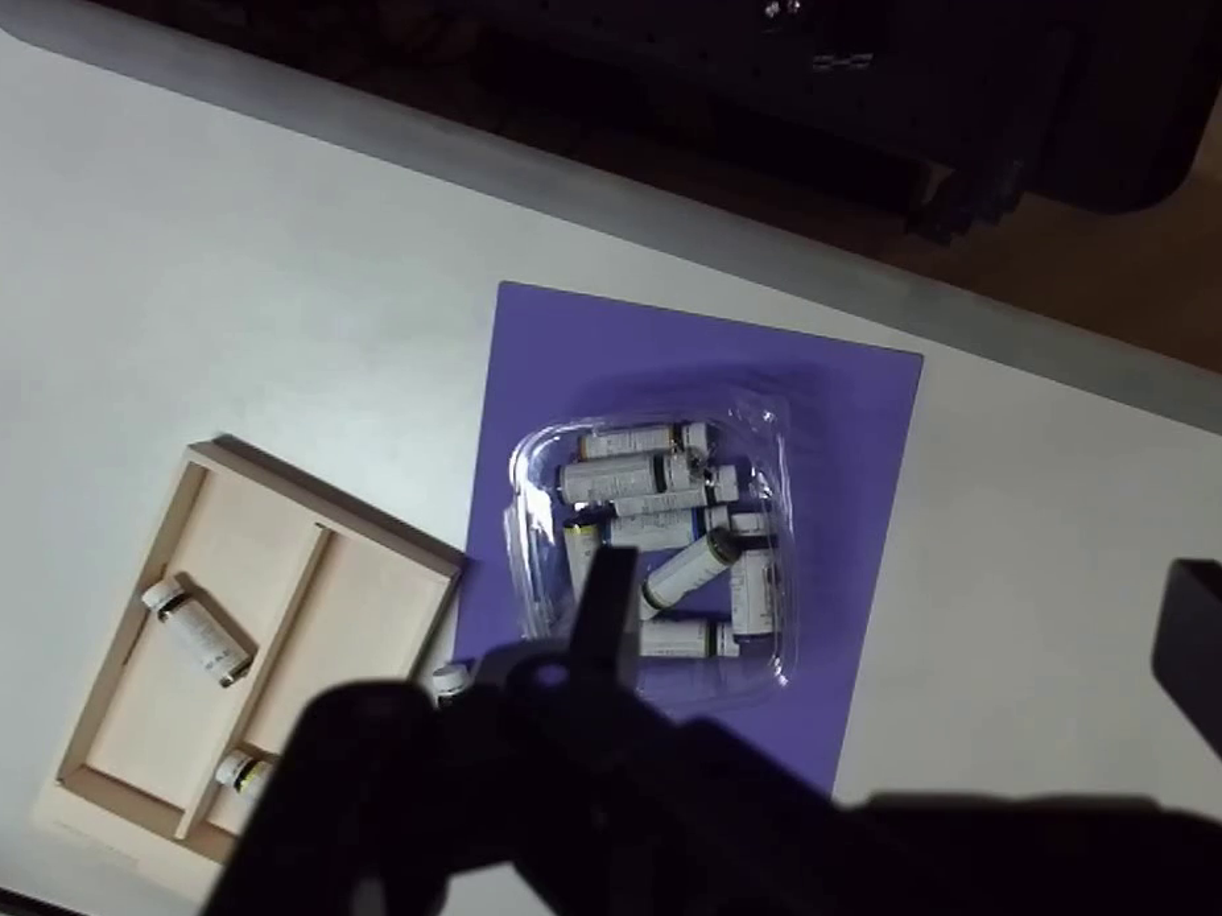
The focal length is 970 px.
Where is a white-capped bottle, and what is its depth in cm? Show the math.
Position in the image: (205, 638)
Opposite edges: (153, 586), (240, 676)
Apparent size = √((240 − 153)² + (676 − 586)²) = 125 px
True size ≈ 7.8 cm
Distance from the camera = focal length × true size / apparent size = 970 × 7.8 / 125 = 60.5 cm
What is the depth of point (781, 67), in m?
0.582
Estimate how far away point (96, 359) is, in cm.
60.3
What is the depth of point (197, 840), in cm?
64.6
